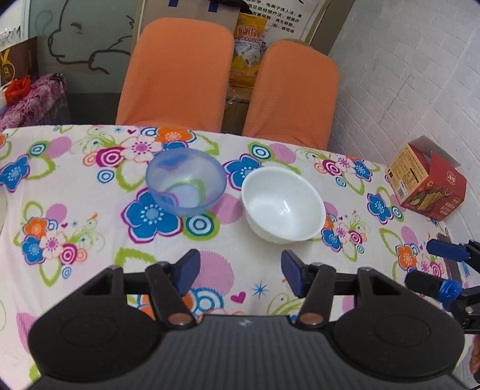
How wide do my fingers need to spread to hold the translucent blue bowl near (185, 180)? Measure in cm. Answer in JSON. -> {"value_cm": 10.0}
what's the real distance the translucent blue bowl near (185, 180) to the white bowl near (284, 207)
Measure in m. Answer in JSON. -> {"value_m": 0.154}
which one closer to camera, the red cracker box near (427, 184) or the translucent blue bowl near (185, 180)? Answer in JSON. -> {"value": "translucent blue bowl"}
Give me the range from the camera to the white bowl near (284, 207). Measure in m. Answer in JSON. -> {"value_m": 0.343}
